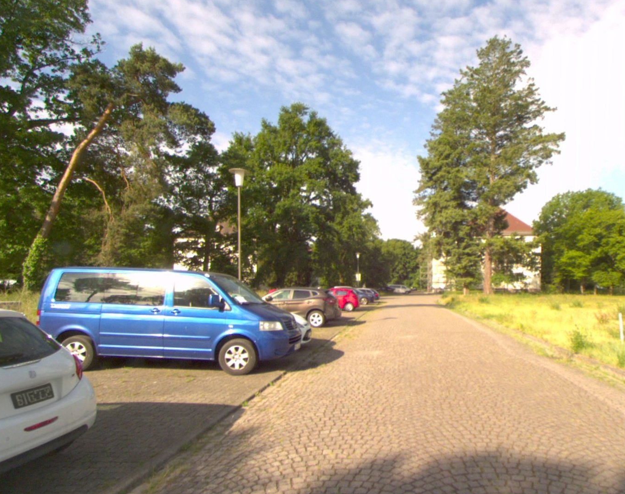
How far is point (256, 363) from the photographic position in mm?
7896

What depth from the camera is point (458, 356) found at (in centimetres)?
922

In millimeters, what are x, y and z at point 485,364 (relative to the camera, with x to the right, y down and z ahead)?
(3717, 2480, 8228)

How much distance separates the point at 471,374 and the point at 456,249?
41.2 m

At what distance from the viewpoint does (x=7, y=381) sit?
143 inches

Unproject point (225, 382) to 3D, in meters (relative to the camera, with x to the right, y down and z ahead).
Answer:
(-1.51, 2.51, 8.03)

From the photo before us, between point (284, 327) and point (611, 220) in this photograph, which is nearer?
point (284, 327)

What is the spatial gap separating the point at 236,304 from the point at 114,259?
96.6ft

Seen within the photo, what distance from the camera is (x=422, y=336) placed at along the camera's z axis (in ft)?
43.0

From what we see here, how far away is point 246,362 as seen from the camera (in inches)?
311

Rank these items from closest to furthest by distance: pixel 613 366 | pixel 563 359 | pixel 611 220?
pixel 613 366
pixel 563 359
pixel 611 220

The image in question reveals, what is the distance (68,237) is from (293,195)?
23701 millimetres

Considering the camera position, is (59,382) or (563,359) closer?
(59,382)

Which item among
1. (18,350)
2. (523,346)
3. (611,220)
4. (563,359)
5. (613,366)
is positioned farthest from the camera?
(611,220)

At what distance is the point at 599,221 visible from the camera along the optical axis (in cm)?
4498

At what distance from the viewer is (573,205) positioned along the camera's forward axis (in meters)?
59.6

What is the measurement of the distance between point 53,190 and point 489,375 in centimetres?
4222

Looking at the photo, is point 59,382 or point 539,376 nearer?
point 59,382

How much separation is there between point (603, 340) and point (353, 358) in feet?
21.6

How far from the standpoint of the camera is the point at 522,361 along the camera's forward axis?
8457 millimetres

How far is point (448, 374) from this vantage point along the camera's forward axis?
7.28m

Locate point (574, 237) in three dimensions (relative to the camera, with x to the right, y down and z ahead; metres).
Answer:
(34.19, -1.57, 49.30)

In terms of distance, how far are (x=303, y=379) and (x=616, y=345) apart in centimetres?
713
